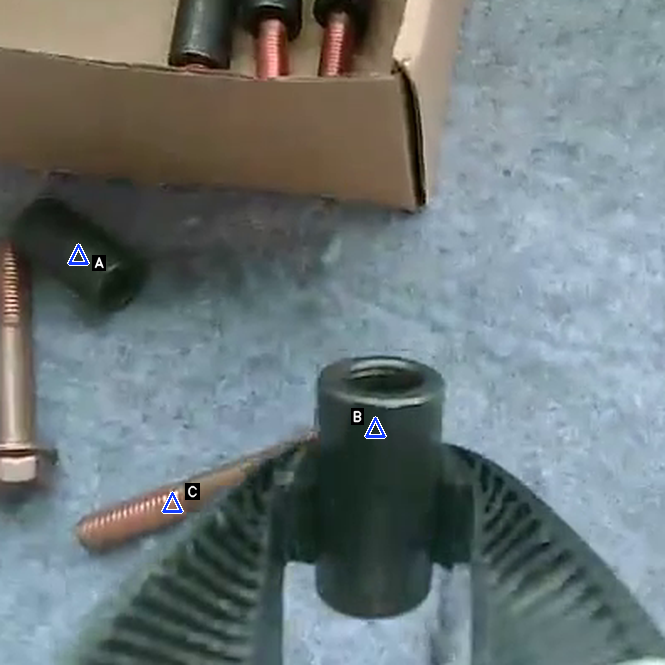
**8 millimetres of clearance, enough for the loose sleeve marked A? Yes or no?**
no

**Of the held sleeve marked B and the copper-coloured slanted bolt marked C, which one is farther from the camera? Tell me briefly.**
The copper-coloured slanted bolt is further.

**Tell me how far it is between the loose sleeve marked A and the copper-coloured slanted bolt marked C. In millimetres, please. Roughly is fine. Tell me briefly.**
Straight line: 72 millimetres.

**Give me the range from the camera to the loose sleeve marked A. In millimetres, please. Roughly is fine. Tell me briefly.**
I'd say 206 millimetres.

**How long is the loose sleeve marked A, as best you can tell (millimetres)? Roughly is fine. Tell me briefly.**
37 millimetres end to end.

